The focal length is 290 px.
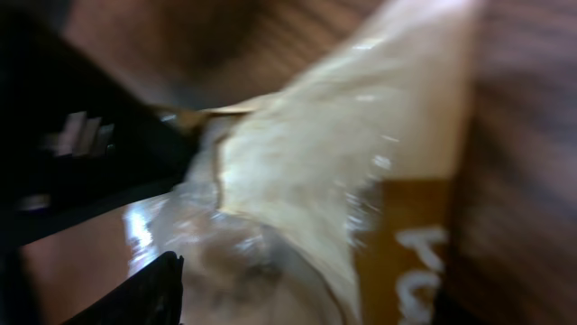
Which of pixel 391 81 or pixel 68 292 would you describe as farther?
pixel 68 292

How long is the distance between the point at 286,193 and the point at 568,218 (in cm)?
8.7

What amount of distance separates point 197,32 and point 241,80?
0.152 ft

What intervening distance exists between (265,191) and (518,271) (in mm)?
88

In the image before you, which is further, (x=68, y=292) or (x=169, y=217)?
(x=68, y=292)

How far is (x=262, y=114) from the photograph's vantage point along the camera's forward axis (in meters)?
0.130

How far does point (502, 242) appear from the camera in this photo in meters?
0.086

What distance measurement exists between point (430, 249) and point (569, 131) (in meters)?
0.051

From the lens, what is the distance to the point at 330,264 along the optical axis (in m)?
0.112

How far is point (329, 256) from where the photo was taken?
0.112m

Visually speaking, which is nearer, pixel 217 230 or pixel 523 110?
pixel 523 110

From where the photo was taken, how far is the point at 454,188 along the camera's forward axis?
0.308ft

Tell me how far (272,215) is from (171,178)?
4.6 cm

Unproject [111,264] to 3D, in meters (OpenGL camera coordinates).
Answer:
(-0.129, -0.077, -0.214)

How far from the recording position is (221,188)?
0.133 meters

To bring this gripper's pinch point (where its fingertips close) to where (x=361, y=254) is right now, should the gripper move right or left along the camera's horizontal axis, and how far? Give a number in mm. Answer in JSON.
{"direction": "right", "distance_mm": 28}

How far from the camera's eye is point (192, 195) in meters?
0.137

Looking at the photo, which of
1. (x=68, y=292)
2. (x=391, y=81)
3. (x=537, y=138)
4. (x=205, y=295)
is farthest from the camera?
(x=68, y=292)

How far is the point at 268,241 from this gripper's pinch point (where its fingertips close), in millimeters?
32

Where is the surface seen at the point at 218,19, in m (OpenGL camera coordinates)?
(-0.036, 0.075, -0.154)

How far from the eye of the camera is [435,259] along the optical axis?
0.316ft

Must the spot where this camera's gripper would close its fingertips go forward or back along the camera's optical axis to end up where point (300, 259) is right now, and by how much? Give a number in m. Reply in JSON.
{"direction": "forward", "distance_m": 0.024}

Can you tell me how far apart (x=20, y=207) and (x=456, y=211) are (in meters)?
0.132

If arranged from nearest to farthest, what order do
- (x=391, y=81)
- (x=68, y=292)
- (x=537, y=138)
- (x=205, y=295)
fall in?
(x=537, y=138) < (x=391, y=81) < (x=205, y=295) < (x=68, y=292)

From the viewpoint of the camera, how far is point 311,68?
12.3cm

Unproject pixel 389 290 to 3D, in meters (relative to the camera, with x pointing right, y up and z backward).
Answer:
(0.030, -0.038, -0.085)

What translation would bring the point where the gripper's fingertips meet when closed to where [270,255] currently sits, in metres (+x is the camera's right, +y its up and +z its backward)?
(-0.006, -0.006, -0.031)
